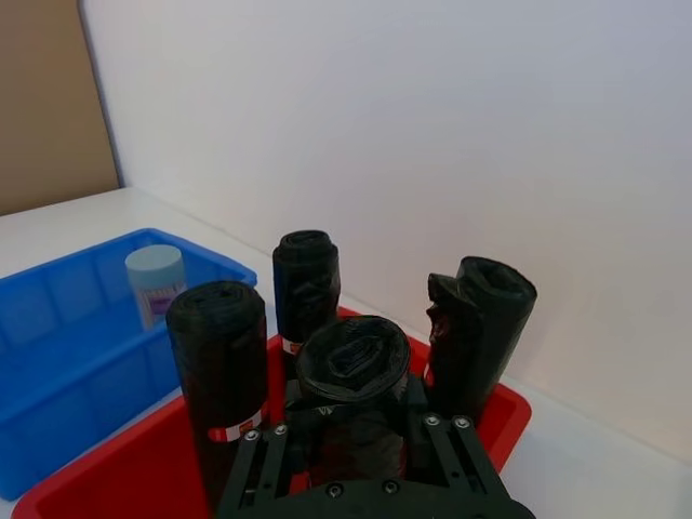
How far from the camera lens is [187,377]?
0.201m

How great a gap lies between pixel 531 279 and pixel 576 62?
0.533 feet

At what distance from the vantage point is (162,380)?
346 millimetres

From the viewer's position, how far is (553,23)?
0.272 m

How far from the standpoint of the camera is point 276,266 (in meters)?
0.260

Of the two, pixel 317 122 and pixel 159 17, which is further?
pixel 159 17

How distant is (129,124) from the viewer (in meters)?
0.701

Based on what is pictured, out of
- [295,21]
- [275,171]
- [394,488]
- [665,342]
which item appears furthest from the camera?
[275,171]

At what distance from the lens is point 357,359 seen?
0.488 ft

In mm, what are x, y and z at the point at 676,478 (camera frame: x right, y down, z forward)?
(234, 154, 298)

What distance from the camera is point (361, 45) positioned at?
0.371 m

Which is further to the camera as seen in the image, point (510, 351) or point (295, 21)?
point (295, 21)

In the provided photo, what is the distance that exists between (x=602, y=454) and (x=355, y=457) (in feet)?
0.902

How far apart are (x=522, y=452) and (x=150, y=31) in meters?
0.647

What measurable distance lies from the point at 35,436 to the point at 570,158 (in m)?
0.403

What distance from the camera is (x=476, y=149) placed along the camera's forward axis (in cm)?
33.8

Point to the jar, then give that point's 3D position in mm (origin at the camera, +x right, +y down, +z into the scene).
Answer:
(155, 279), at (-168, 17, 378)

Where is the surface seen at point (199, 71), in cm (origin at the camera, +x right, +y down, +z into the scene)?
(-18.1, -23.6, 53.1)
